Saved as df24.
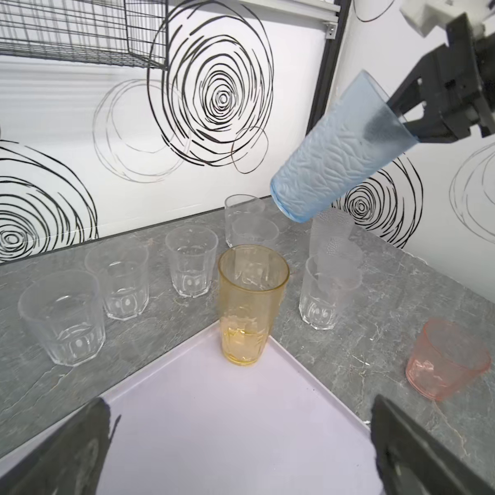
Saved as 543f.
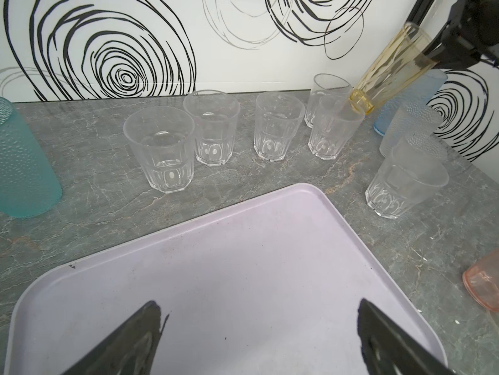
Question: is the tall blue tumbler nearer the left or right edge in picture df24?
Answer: right

